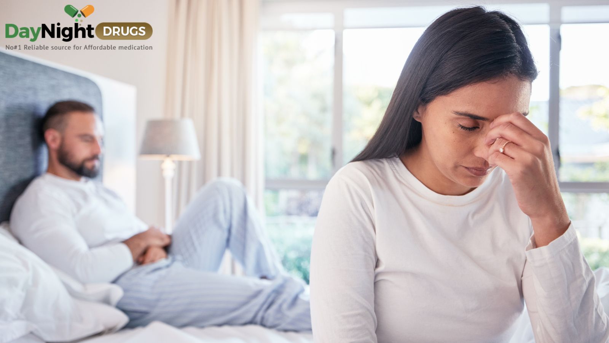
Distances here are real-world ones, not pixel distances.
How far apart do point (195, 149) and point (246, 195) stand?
864 mm

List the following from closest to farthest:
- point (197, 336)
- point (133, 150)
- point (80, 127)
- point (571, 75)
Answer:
point (197, 336) < point (80, 127) < point (133, 150) < point (571, 75)

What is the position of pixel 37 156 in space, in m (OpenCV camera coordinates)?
(-0.80, -0.05, 1.41)

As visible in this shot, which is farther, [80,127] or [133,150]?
[133,150]

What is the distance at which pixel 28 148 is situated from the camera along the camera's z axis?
4.41 feet

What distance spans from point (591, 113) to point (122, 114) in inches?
111

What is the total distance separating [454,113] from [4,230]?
1.18 metres

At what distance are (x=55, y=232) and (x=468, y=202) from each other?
3.96ft

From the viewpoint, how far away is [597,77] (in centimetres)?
293

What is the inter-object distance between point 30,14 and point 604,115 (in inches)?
128

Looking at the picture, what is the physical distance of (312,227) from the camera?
3.35 metres

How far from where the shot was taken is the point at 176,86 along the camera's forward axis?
10.4ft

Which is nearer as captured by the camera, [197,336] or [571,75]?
[197,336]

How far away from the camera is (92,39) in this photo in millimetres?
962

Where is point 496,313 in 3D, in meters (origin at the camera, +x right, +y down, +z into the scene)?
(0.34, 0.25, 0.84)

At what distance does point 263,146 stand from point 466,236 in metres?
2.47

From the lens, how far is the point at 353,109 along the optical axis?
325cm

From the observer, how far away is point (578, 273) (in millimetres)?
765

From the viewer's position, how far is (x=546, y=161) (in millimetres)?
742

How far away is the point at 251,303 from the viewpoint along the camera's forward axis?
56.4 inches

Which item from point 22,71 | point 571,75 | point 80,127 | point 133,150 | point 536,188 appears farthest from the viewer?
point 571,75

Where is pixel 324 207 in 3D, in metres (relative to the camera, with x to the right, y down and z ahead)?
(0.04, 0.06, 0.83)
